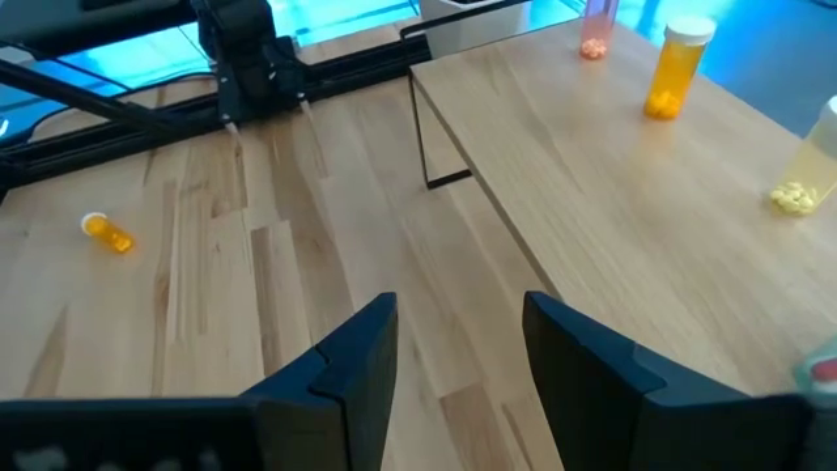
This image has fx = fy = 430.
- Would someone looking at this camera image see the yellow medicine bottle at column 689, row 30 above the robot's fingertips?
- yes
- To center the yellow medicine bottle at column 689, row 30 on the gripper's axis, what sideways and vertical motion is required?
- right: 14.7 centimeters, up: 8.2 centimeters
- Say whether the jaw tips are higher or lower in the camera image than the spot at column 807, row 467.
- higher
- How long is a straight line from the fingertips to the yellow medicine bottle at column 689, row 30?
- 25.0 centimeters
